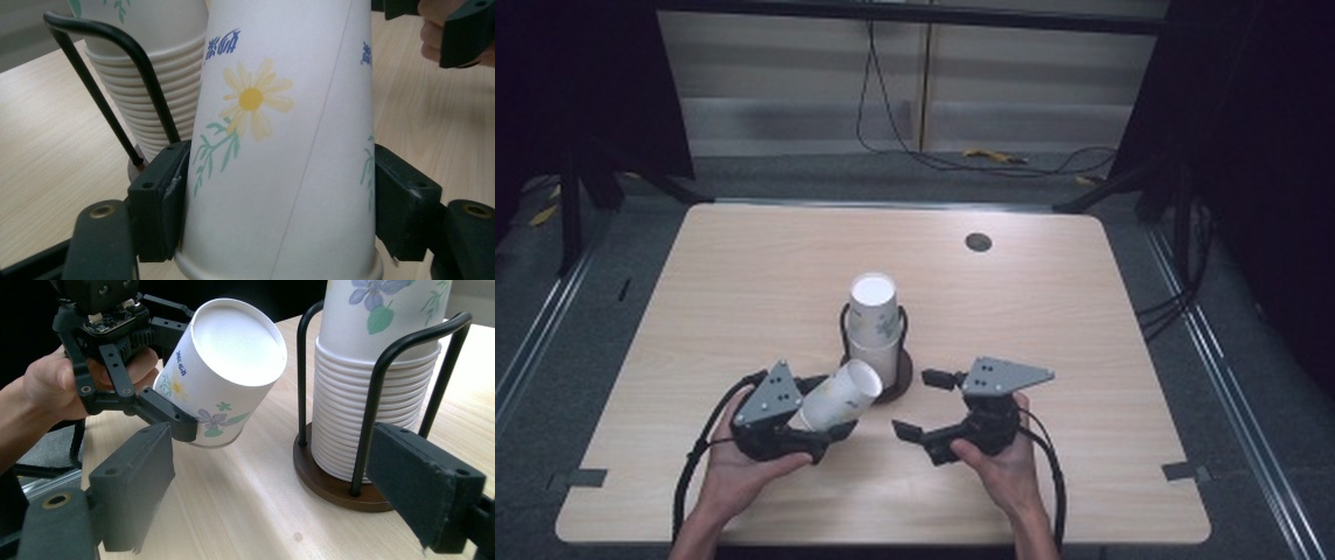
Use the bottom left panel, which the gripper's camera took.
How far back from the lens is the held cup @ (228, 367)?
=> Its depth is about 12.8 centimetres.
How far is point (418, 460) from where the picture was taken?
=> Around 7.0 centimetres.
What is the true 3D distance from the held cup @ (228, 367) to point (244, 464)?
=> Estimated: 13.1 centimetres.
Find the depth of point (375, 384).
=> Roughly 12.7 centimetres.
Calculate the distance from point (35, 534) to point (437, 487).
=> ~9.0 centimetres
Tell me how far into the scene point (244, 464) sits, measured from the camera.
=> That's 23.9 centimetres.
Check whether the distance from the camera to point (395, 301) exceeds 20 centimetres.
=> no
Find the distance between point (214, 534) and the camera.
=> Its depth is about 18.9 centimetres.
